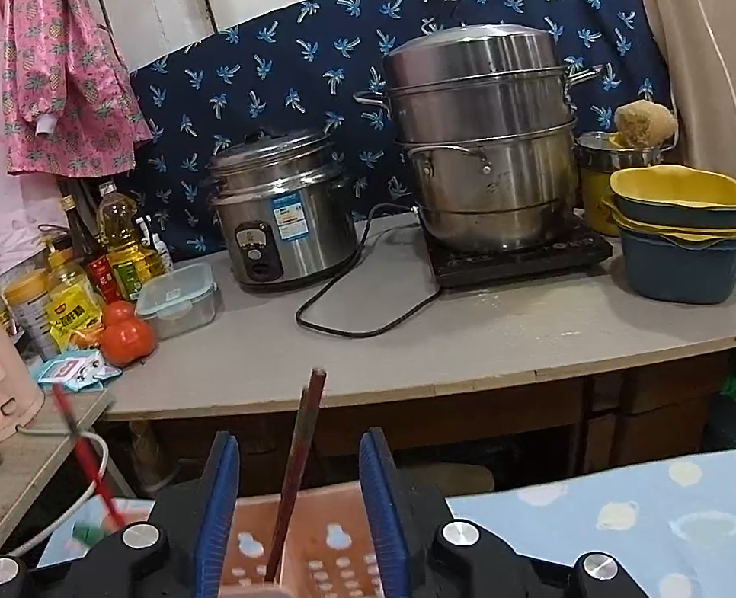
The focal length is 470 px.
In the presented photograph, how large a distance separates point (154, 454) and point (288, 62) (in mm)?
837

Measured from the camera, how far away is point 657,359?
1.579 ft

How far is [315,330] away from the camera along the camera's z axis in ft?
2.24

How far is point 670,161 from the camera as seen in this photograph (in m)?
0.80

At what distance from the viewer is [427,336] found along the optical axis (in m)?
0.61

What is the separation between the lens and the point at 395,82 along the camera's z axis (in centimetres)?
64.9

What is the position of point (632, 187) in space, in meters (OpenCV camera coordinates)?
(0.406, -0.171, 0.623)

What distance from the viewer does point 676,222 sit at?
48.8cm

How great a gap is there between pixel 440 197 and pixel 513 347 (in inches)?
9.93

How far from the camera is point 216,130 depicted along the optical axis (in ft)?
3.27

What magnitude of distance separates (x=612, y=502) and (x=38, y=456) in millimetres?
640

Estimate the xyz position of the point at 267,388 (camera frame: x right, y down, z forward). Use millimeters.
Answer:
(-125, 112, 572)

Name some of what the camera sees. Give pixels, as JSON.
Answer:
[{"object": "red chopstick", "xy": [87, 458]}, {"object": "dark brown chopstick", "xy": [296, 474]}]

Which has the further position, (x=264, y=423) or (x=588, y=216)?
(x=588, y=216)

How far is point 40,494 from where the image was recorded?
1.516 feet

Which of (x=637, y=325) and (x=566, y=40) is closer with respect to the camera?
(x=637, y=325)

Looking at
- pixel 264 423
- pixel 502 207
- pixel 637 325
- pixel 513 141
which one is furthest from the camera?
pixel 264 423

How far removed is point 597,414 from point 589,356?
0.801ft
